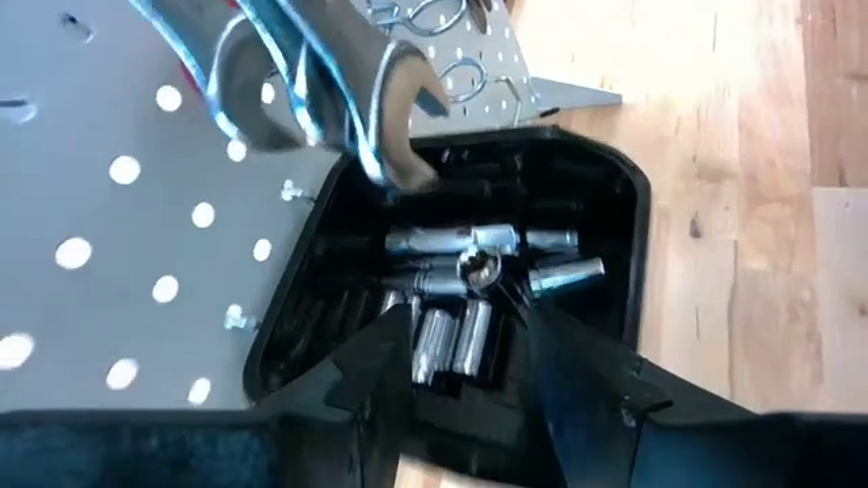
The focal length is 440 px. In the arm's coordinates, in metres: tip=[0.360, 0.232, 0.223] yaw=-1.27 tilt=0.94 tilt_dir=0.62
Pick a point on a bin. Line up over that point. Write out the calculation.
Bin: at (597, 217)
Spot straight below the gripper: (523, 369)
Offset right in the picture ~ 0.033 m
Offset up in the picture ~ 0.046 m
Picture right, in the arm's axes = (cos(yaw), sin(yaw)) = (cos(-1.27), sin(-1.27)) = (0.296, -0.955)
Picture up, in the arm's axes = (-sin(yaw), cos(yaw)) = (0.955, 0.296)
Move = offset right * picture right + offset up * picture up = 0.033 * (0.296, -0.955) + 0.046 * (0.955, 0.296) = (0.054, -0.018) m
Target = tip + move = (0.360, 0.232) + (0.054, -0.018) = (0.414, 0.214) m
Length of the move = sqrt(0.054**2 + (-0.018)**2) = 0.057 m
Already lined up (within 0.02 m)? 0.057 >= 0.02, so no
